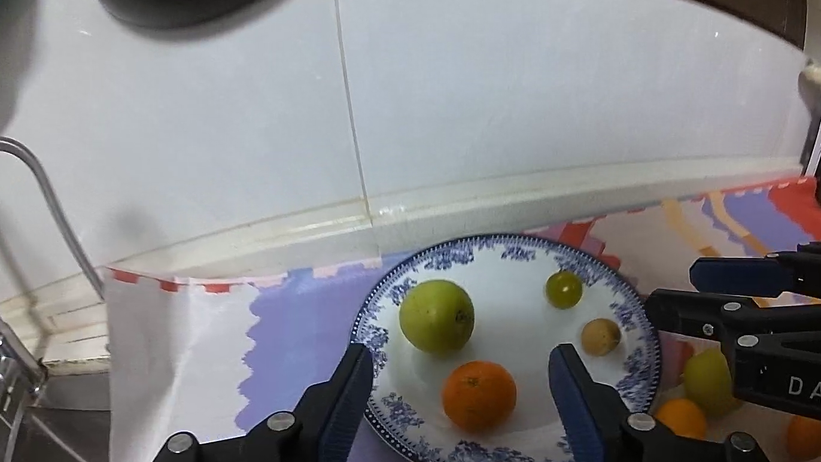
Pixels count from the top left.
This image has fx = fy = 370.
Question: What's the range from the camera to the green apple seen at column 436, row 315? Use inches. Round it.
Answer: Around 9 in.

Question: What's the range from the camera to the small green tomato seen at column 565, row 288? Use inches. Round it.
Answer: Around 10 in.

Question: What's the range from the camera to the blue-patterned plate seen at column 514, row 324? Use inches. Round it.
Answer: Around 10 in.

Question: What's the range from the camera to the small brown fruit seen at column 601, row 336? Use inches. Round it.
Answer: Around 9 in.

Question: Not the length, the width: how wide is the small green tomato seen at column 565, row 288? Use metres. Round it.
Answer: 0.03 m wide.

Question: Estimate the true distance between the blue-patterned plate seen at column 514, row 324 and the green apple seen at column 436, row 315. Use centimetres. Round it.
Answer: About 7 cm, straight-line.

